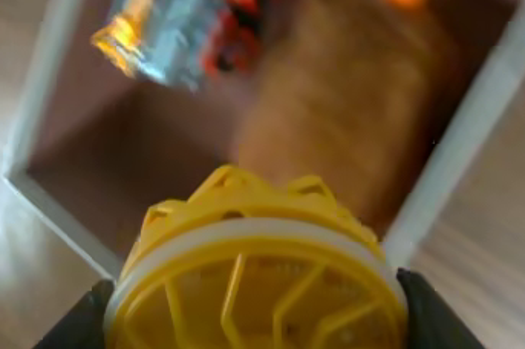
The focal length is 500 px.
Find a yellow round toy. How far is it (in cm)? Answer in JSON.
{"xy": [257, 306], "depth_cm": 7.3}
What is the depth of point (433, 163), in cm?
17.3
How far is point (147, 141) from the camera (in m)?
0.336
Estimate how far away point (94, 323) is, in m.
0.072
